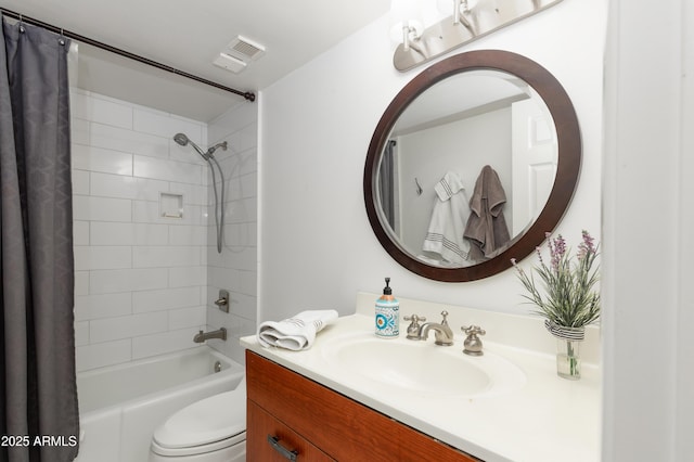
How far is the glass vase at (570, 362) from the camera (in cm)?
75.0
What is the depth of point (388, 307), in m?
1.055
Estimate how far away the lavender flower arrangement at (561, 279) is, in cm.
76.2
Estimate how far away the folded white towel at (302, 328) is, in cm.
95.2
